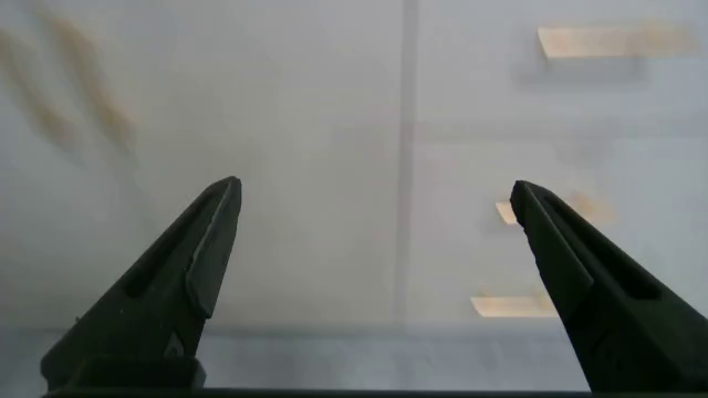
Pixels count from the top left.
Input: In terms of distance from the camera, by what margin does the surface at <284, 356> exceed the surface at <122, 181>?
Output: roughly 24.6 cm
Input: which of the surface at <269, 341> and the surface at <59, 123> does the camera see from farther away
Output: the surface at <269, 341>
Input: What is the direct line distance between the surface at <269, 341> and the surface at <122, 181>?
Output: roughly 46.6 cm
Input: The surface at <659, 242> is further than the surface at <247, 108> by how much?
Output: roughly 22.6 cm
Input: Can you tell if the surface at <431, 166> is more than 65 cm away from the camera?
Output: no
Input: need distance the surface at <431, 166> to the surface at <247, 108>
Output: roughly 26.1 cm
